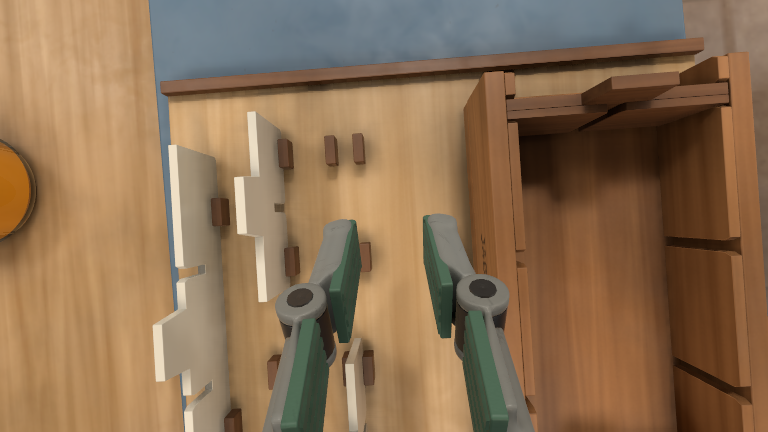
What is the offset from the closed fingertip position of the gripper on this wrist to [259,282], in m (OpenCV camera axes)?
(-0.085, 0.026, 0.092)

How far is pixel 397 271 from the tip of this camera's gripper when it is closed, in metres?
0.14

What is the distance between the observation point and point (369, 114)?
0.900 feet

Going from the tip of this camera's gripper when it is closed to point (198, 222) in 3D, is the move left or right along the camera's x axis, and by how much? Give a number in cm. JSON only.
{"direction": "left", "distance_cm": 13.8}

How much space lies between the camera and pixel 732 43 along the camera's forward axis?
1.05m

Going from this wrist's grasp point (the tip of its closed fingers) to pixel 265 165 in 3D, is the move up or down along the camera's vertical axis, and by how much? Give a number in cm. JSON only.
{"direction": "up", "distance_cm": 5.3}

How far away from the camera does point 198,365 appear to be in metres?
0.24

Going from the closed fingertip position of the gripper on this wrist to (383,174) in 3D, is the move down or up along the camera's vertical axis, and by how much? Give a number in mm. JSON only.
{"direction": "up", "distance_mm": 51}

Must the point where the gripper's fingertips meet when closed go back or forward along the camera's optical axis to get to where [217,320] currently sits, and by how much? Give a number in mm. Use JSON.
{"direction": "forward", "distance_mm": 131}

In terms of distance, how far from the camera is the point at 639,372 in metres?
0.25

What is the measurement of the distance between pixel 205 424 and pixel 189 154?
19.1 cm

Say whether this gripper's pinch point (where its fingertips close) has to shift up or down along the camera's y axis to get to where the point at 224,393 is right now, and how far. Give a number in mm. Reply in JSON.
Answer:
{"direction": "down", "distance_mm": 121}

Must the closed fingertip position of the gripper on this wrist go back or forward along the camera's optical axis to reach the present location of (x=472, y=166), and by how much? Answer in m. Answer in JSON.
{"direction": "forward", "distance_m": 0.113}

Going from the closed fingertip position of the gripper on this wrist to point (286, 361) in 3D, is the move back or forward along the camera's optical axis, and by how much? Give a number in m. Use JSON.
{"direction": "back", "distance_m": 0.052}

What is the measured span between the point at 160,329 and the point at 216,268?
0.07m

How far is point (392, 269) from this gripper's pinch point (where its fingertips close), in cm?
14.0

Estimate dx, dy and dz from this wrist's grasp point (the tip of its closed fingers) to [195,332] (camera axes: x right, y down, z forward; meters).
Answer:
(-0.133, 0.063, 0.102)

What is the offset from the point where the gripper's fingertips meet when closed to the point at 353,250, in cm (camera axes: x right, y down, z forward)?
(-1.5, -0.5, -0.5)

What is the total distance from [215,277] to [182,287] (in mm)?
38

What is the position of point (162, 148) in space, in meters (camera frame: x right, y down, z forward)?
(-0.190, -0.058, 0.294)
